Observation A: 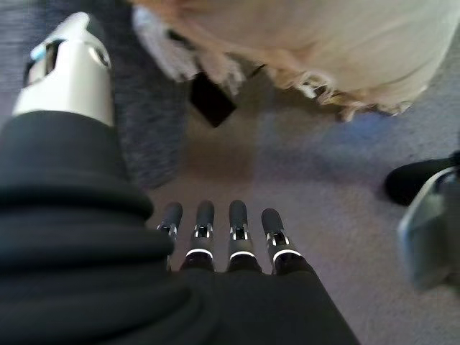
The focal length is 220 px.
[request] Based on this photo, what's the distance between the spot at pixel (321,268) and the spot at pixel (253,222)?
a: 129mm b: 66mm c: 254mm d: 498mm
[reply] a
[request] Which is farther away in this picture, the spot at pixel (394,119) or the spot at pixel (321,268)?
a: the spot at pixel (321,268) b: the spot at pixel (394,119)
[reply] a
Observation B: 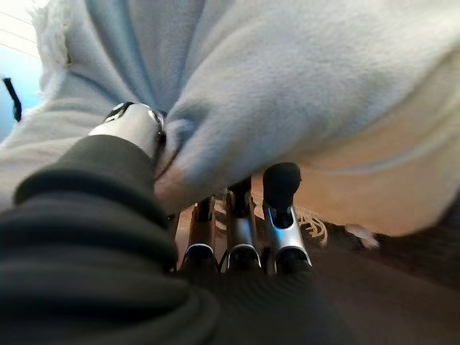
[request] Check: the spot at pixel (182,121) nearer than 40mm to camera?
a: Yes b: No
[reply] b
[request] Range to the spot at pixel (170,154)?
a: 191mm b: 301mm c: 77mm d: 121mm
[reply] c
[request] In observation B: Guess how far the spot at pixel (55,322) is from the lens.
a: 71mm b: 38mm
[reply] b
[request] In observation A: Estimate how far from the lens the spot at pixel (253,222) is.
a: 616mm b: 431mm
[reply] b
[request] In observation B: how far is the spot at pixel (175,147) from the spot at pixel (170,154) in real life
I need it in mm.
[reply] 3mm.
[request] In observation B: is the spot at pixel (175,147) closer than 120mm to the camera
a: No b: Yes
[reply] b
